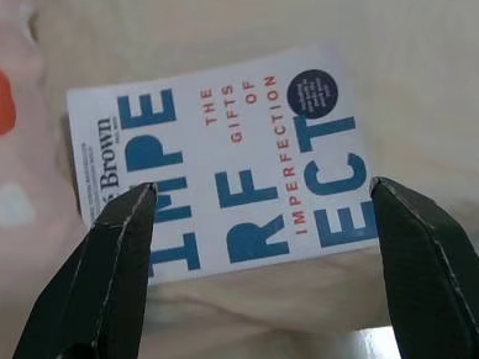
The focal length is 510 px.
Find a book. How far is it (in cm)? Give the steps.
Position in the image: (251, 147)
Edges: (203, 72), (239, 270)
Span in the image = sqrt((239 - 203)**2 + (270 - 72)**2) = 201 px
True span ~ 13.8 cm
Depth = focal length * true span / span in the image = 510 * 13.8 / 201 = 35.0 cm
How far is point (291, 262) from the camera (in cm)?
33.1
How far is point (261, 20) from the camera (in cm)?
40.3
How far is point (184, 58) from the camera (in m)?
0.395
